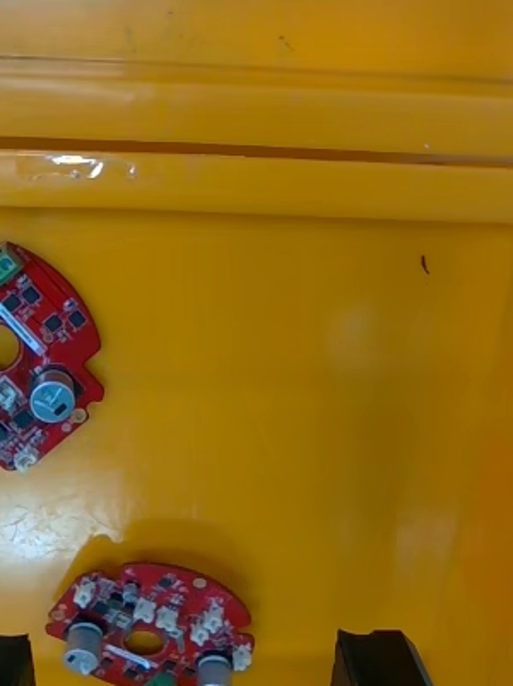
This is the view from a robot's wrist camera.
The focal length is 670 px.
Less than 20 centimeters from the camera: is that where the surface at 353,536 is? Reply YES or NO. NO
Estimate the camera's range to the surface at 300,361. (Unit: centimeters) 27.5 centimeters
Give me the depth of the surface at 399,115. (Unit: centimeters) 18.0 centimeters
